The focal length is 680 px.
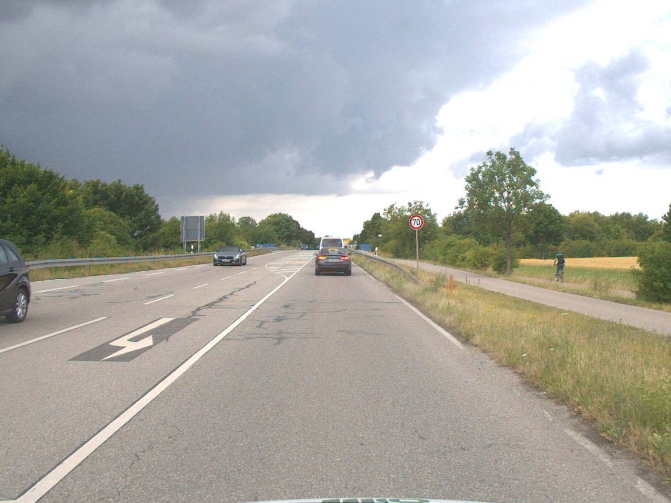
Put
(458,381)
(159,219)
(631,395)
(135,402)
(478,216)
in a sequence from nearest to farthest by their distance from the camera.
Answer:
1. (631,395)
2. (135,402)
3. (458,381)
4. (478,216)
5. (159,219)

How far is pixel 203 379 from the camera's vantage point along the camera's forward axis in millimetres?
7659

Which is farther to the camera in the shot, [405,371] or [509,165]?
[509,165]

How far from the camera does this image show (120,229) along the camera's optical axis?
62.1 metres

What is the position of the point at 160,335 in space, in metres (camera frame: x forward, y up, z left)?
(11.13, -1.32, 2.87)

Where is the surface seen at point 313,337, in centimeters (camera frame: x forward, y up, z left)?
(1127, -136, 37)

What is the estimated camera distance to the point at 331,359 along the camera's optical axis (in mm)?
9098

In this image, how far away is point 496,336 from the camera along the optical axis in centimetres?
998

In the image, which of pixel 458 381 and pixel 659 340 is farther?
pixel 659 340

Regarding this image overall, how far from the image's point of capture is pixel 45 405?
21.0ft

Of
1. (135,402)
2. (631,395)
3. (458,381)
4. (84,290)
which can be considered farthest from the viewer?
(84,290)

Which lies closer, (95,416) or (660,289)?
(95,416)

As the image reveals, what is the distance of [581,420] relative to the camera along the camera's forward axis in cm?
595

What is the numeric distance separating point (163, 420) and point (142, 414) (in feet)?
1.24

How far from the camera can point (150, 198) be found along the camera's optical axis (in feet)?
235

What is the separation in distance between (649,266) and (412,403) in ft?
50.5

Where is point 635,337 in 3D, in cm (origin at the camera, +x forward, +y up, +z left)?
(1116, -136, -496)

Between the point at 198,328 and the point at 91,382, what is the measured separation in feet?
15.8

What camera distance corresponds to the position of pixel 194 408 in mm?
6348

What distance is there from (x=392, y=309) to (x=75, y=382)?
372 inches

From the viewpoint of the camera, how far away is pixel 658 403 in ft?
17.2

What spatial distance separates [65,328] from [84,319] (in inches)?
61.4

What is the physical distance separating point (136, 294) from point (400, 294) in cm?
789
